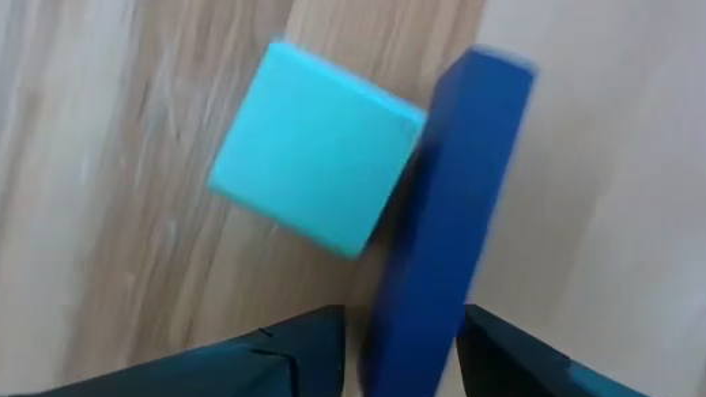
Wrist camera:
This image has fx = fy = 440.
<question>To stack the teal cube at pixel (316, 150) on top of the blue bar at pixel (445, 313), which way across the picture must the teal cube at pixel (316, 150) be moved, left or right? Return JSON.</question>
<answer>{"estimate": "right"}</answer>
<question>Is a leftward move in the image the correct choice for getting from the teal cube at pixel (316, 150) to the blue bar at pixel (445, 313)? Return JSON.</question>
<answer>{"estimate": "no"}</answer>
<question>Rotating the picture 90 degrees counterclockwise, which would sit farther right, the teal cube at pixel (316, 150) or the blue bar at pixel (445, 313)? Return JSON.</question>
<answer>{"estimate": "the blue bar"}</answer>
